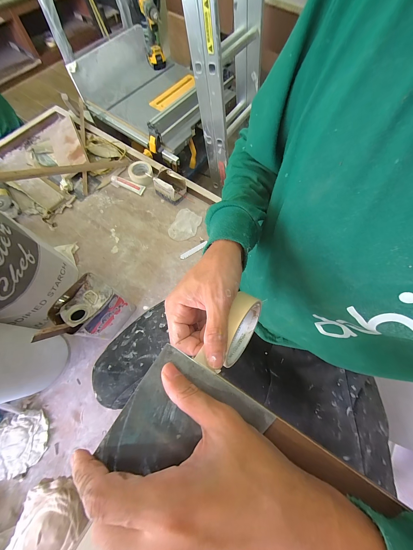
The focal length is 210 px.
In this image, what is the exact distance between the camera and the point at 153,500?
118mm

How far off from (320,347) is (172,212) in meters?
0.799

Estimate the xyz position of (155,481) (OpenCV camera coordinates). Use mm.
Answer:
(-31, 127, 127)

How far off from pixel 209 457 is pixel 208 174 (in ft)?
5.145

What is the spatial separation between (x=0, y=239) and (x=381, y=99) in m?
0.683

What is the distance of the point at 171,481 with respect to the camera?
12.6 cm

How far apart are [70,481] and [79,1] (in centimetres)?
240.1

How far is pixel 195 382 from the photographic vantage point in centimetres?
18.9

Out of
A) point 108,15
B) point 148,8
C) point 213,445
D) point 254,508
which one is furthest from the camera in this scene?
point 108,15

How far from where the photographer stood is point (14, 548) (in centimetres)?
39.3

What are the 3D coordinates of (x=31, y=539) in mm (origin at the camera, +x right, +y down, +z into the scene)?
(-328, 498, 390)

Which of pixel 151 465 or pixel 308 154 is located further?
pixel 308 154

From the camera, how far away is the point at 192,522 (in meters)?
0.115

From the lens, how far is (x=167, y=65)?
111.0 cm

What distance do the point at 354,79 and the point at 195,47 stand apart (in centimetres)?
85.8

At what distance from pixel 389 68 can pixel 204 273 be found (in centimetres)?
19.8

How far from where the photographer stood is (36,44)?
1.368m

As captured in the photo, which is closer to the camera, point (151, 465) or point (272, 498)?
point (272, 498)

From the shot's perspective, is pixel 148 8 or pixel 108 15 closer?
pixel 148 8

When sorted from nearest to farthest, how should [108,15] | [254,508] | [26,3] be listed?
1. [254,508]
2. [26,3]
3. [108,15]

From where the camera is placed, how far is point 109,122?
3.279 ft

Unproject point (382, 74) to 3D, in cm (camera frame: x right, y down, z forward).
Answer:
(11.9, -13.5, 14.0)

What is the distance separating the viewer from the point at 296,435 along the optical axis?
178 millimetres
